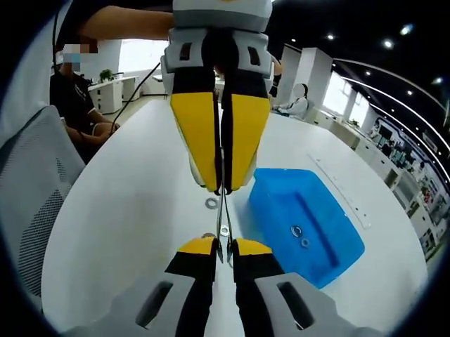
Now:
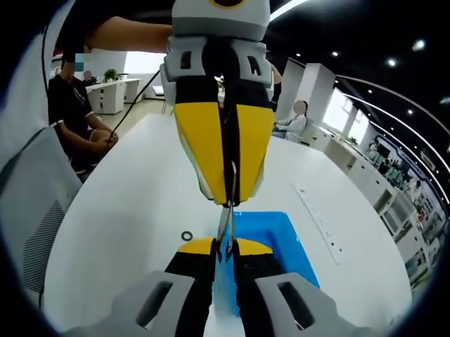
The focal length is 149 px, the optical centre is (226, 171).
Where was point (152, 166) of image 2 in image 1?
[163, 139]
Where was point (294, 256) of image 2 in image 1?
[331, 215]
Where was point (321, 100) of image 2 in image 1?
[320, 84]
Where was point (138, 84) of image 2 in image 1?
[134, 81]
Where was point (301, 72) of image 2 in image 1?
[298, 57]
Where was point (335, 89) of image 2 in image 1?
[333, 72]
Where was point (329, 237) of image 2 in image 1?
[352, 203]
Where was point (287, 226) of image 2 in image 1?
[317, 185]
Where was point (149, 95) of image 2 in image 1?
[146, 91]
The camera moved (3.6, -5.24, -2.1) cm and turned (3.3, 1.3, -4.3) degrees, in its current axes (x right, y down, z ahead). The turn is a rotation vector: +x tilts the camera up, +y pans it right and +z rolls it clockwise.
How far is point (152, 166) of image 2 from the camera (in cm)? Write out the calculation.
Same point in image 1: (163, 139)
Lens distortion: too large to triangulate
Depth ≈ 33.9 cm
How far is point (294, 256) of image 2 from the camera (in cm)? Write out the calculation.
Same point in image 1: (331, 215)
Lens distortion: too large to triangulate
Depth ≈ 19.8 cm
